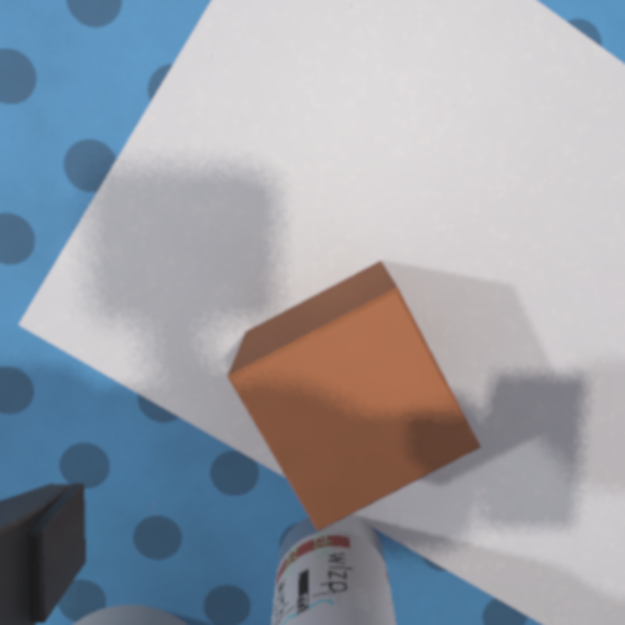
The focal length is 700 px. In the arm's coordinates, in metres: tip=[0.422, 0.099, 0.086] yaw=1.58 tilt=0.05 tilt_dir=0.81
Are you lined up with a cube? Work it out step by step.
Cube: at (349, 396)
Where the gripper would land: (360, 381)
Error right in the picture ≈ -0.003 m
Error up in the picture ≈ -0.004 m
Picture right, in the arm's axes = (cos(yaw), sin(yaw)) = (cos(1.58), sin(1.58)) = (-0.009, 1.000)
Picture up, in the arm's axes = (-sin(yaw), cos(yaw)) = (-1.000, -0.009)
Move = error right × picture right + error up × picture up = -0.003 × (-0.009, 1.000) + (-0.004) × (-1.000, -0.009) = (0.004, -0.003) m
Target = tip + move = (0.422, 0.099) + (0.004, -0.003) = (0.426, 0.096) m
Distance to move = √(0.004² + (-0.003)²) = 0.005 m
Lined up (within 0.02 m)? 0.005 < 0.02, so yes
